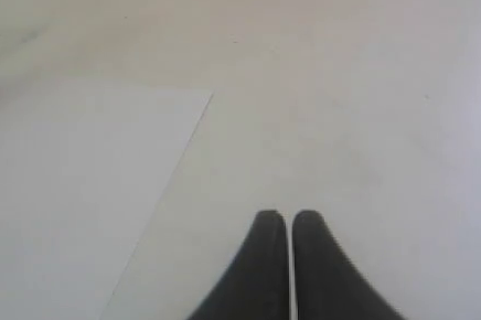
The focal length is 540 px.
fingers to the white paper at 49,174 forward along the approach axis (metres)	0.219
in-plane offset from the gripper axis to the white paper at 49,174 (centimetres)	left: 14.8; down: 9.1
